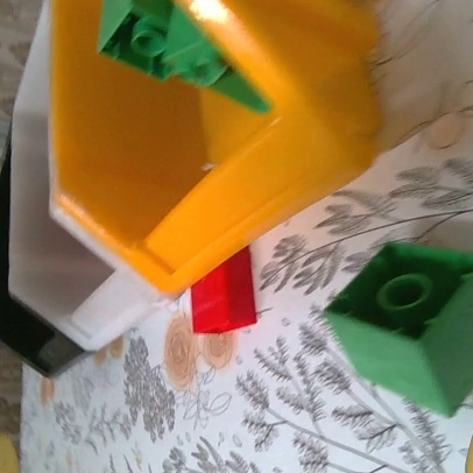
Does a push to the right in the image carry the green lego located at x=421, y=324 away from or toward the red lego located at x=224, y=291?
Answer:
Away from
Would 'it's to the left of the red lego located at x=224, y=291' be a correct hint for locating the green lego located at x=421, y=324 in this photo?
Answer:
No
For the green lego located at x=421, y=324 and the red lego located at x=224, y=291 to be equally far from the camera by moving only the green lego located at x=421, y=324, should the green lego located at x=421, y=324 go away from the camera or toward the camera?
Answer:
Away from the camera
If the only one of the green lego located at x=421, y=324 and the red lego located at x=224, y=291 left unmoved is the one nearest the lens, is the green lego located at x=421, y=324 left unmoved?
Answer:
Yes
